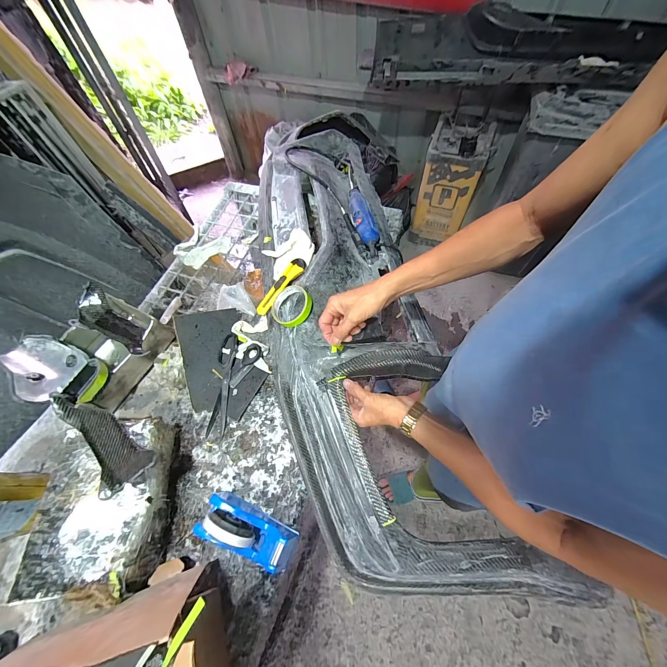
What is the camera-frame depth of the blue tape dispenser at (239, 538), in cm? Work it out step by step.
Opposite edges: (207, 502), (296, 546)
Actual size across the view ≈ 16.3 cm
Size in pixels = sqrt((296 - 207)^2 + (546 - 502)^2) = 99 px
Focal length ≈ 290 px
Depth = focal length * actual size / size in pixels = 290 * 16.3 / 99 = 47.7 cm
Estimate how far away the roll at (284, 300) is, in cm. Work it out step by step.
Opposite edges: (292, 285), (292, 327)
Actual size across the view ≈ 8.4 cm
Size in pixels = 327 - 285 = 42 px
Depth = focal length * actual size / size in pixels = 290 * 8.4 / 42 = 58.0 cm
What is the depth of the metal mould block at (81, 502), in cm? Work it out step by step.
Opposite edges: (174, 426), (7, 600)
Actual size across the view ≈ 42.1 cm
Size in pixels = sqrt((174 - 7)^2 + (600 - 426)^2) = 241 px
Depth = focal length * actual size / size in pixels = 290 * 42.1 / 241 = 50.7 cm
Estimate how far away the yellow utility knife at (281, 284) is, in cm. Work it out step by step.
Opposite edges: (303, 260), (257, 313)
Actual size across the view ≈ 14.8 cm
Size in pixels = sqrt((303 - 257)^2 + (313 - 260)^2) = 70 px
Depth = focal length * actual size / size in pixels = 290 * 14.8 / 70 = 61.3 cm
